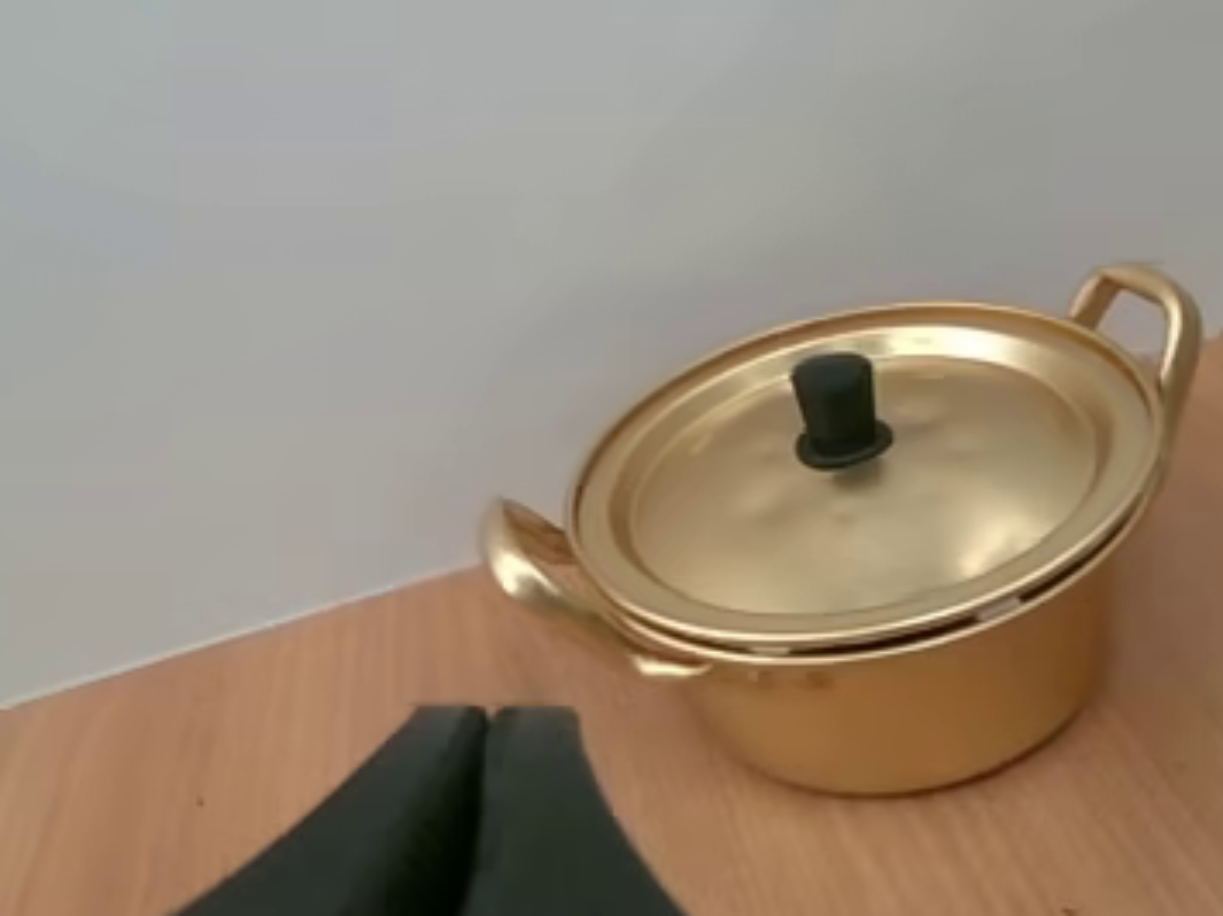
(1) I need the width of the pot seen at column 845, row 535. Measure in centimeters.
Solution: 16.0 cm or so.
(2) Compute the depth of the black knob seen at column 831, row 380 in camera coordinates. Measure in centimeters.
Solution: Looks like 38.8 cm.
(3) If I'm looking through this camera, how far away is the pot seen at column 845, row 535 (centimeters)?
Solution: 36.1 cm or so.
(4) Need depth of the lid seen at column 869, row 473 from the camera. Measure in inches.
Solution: About 15.0 in.
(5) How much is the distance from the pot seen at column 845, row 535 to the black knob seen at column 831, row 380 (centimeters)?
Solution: Approximately 5.1 cm.
